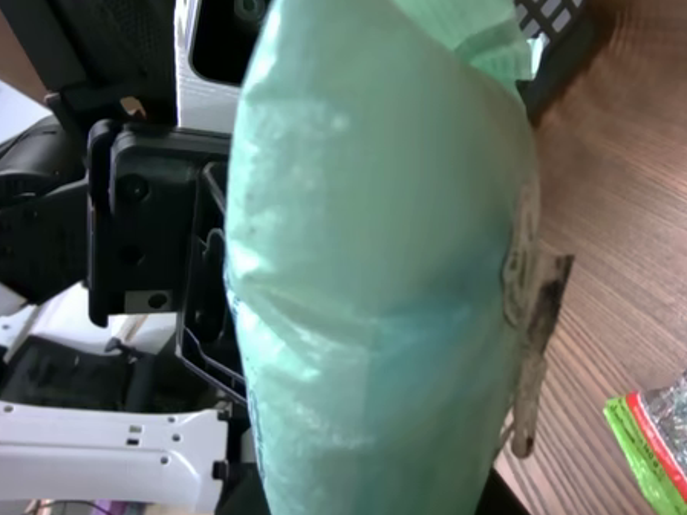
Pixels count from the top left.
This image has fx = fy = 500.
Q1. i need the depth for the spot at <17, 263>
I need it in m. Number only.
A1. 0.222

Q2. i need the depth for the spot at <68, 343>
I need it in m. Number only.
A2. 2.878

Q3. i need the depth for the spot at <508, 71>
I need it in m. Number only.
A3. 0.069

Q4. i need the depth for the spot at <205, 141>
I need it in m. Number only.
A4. 0.132

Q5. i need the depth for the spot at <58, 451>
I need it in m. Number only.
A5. 0.342

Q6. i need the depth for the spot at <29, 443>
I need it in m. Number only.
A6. 0.340

